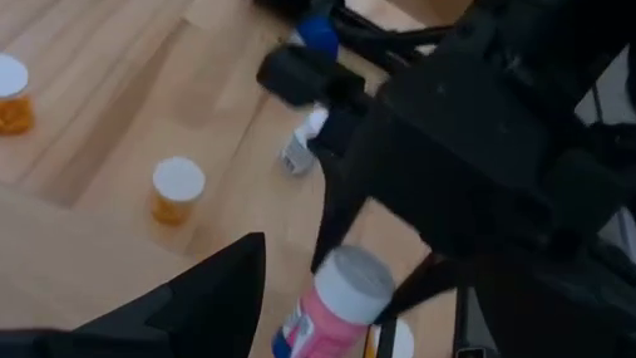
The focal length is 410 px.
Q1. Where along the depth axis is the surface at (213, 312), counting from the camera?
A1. The camera is 2.7 inches from the surface at (213, 312).

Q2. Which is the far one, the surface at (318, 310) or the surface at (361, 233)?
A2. The surface at (361, 233) is the more distant one.

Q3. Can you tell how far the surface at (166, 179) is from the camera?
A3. The camera is 14.7 inches from the surface at (166, 179).

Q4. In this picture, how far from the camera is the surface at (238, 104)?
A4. Close to 20.7 inches.

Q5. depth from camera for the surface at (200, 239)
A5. Around 16.8 inches.

